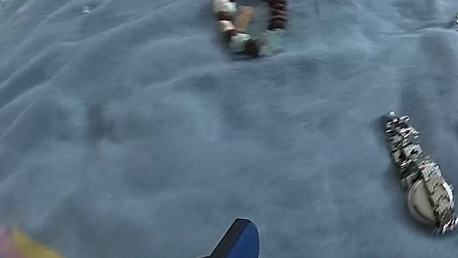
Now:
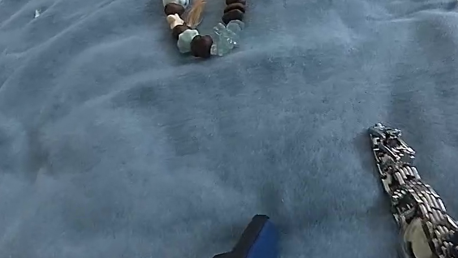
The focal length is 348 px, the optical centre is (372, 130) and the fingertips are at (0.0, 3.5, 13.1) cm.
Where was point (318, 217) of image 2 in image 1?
[344, 176]
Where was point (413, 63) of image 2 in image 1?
[418, 68]
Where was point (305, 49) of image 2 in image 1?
[335, 54]
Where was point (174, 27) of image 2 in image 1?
[226, 30]
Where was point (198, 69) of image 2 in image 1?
[248, 65]
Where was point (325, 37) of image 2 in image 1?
[350, 46]
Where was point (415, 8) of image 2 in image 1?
[421, 26]
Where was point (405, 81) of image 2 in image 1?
[412, 81]
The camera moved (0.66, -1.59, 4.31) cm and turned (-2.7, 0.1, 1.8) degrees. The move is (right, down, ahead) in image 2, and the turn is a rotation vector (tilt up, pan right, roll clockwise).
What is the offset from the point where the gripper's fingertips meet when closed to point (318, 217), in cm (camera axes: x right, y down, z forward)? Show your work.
Match in image 1: (344, 176)
Lens distortion: small
Without the rotation = (344, 176) rotated by (2.7, -0.1, -1.8) degrees = (345, 160)
Disparity in y = 160 - 217 = -57 px
Pixels from centre = 160 - 130 = 30 px
Depth = (focal length * move down - pixels from centre * move ahead) / disparity = (348 * (-1.59) - 30 * 4.31) / (-57) = (-553.32 - 129.3) / (-57) = -682.62 / (-57) = 12.0 cm
Right of the camera = (x - centre x) * depth / focal length = (318 - 372) * 12.0 / 348 = -1.9 cm
Down from the camera = (y - centre y) * depth / focal length = (217 - 130) * 12.0 / 348 = 3.0 cm
Offset = (right, down, depth) - fingertips = (-1.9, 3.0, 12.0) - (0.0, 3.5, 13.1) = (-1.9, -0.5, -1.1) cm
Would closing now pinch that exact spot? yes
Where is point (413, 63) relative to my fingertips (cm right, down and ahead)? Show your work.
Match in image 1: (418, 68)
Lens distortion: small
Without the rotation = (418, 68) rotated by (2.7, -0.1, -1.8) degrees = (416, 50)
Disparity in y = 50 - 63 = -13 px
Pixels from centre = 50 - 130 = -80 px
Depth = (focal length * move down - pixels from centre * move ahead) / disparity = (348 * (-1.59) - (-80) * 4.31) / (-13) = (-553.32 - (-344.8)) / (-13) = -208.52 / (-13) = 16.0 cm
Right of the camera = (x - centre x) * depth / focal length = (413 - 372) * 16.0 / 348 = 1.9 cm
Down from the camera = (y - centre y) * depth / focal length = (63 - 130) * 16.0 / 348 = -3.1 cm
Offset = (right, down, depth) - fingertips = (1.9, -3.1, 16.0) - (0.0, 3.5, 13.1) = (1.9, -6.6, 2.9) cm
Would closing now pinch that exact spot? no
